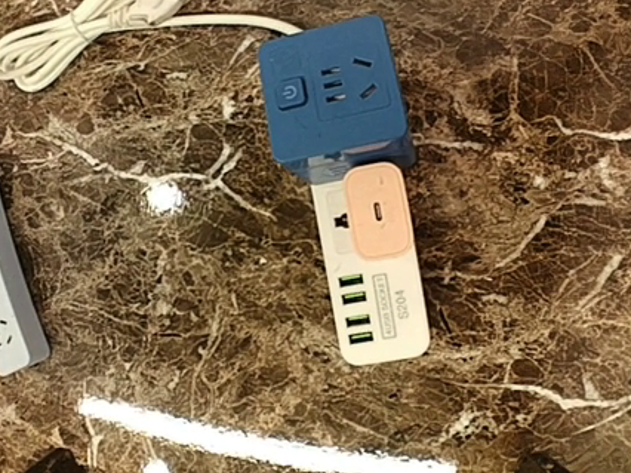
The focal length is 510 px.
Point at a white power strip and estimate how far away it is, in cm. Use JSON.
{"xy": [11, 328], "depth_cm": 32.9}
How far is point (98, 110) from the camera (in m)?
0.345
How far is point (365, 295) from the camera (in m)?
0.265
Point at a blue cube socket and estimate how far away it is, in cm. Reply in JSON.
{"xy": [336, 116], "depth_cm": 20.9}
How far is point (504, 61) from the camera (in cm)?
27.9
